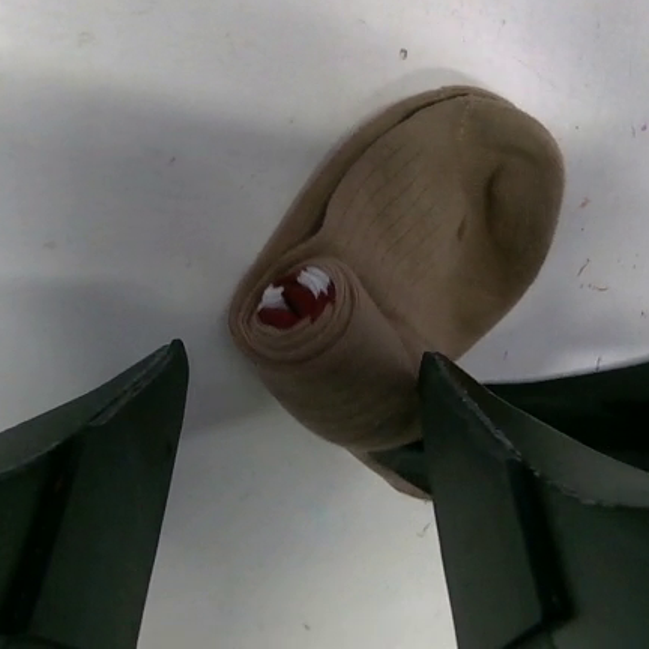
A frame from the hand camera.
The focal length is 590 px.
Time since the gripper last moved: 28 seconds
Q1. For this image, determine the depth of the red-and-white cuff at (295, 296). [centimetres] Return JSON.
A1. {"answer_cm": 15.2}

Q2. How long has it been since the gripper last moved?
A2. It has been 28 seconds since the gripper last moved.

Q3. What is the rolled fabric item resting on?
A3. It is resting on a flat, whitish surface.

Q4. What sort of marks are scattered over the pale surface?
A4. It has small reddish-brown specks and flecks scattered on it.

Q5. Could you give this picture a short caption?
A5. Rolled brown sock between gripper fingers

